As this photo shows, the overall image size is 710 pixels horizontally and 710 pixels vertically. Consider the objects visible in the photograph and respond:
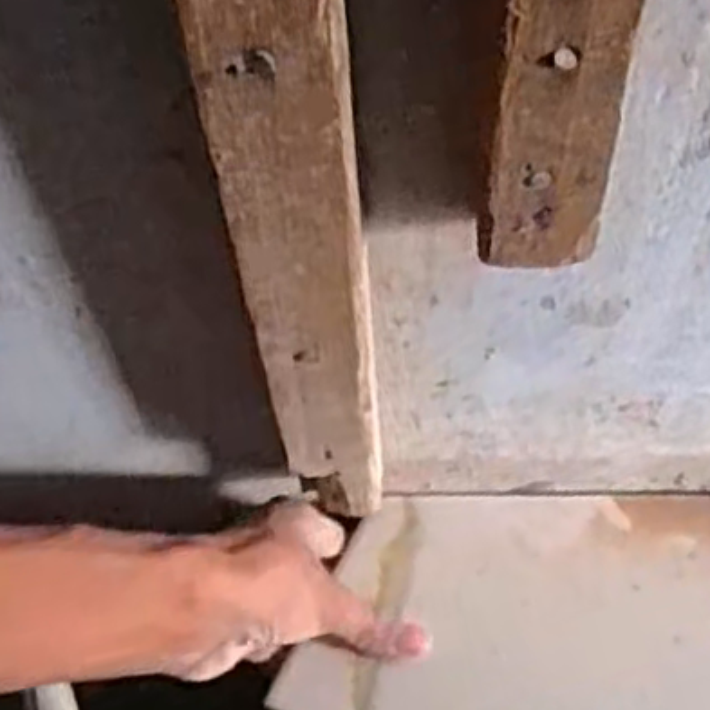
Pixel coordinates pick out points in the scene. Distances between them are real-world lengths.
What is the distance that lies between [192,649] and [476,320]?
166 millimetres

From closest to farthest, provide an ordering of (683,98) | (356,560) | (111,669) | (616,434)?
(683,98), (111,669), (616,434), (356,560)

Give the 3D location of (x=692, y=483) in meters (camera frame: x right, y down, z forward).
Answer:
(0.169, 0.064, 0.523)

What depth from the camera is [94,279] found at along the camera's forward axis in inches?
14.83

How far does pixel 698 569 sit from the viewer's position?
0.511 meters

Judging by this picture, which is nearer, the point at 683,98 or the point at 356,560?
the point at 683,98

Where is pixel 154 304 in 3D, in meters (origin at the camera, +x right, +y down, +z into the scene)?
(-0.070, -0.019, 0.388)

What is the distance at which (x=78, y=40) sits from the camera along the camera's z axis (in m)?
0.277

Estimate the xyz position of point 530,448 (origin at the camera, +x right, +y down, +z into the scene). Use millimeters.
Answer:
(82, 43, 491)

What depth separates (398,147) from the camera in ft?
1.032

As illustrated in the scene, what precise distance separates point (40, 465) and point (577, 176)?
0.317 metres

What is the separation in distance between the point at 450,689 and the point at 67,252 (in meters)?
0.264

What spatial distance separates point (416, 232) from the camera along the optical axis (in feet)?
1.138

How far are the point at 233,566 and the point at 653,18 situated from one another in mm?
270

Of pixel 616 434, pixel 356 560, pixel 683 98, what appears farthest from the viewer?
pixel 356 560

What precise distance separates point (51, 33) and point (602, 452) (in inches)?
12.52

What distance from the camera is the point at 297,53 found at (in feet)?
0.805

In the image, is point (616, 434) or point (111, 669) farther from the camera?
point (616, 434)

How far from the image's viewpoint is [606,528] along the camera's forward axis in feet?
1.721

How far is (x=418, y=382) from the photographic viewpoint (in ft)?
1.444

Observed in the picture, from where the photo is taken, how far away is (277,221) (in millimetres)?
304

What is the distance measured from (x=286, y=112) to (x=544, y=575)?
0.320 metres
